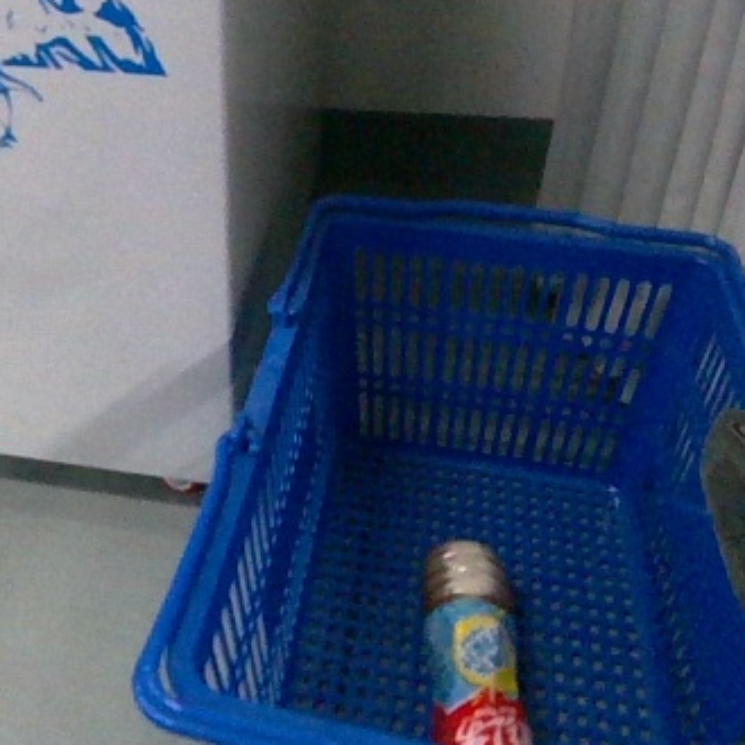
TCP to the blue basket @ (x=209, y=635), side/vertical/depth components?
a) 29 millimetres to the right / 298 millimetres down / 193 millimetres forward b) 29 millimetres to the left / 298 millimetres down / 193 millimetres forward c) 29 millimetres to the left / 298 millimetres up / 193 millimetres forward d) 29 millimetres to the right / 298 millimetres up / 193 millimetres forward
b
